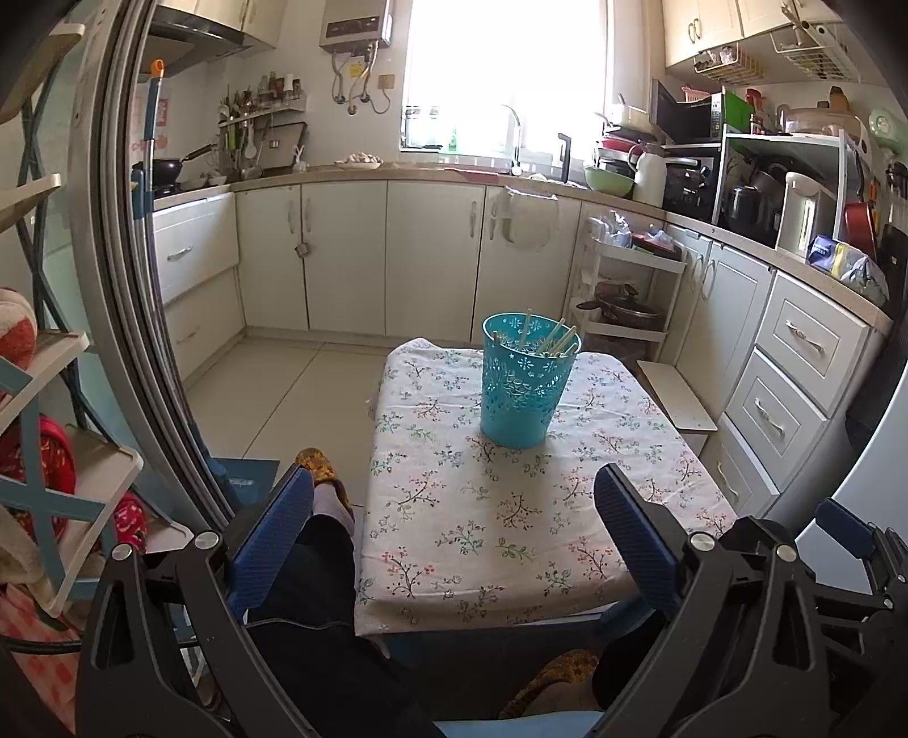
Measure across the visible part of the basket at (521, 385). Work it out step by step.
True size ≈ 19.4 cm
Edge pixels: (529, 446), (532, 315)
Size in the image = √((532 − 529)² + (446 − 315)²) = 131 px
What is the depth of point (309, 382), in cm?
131.7
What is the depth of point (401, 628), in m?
0.270
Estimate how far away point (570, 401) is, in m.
0.600
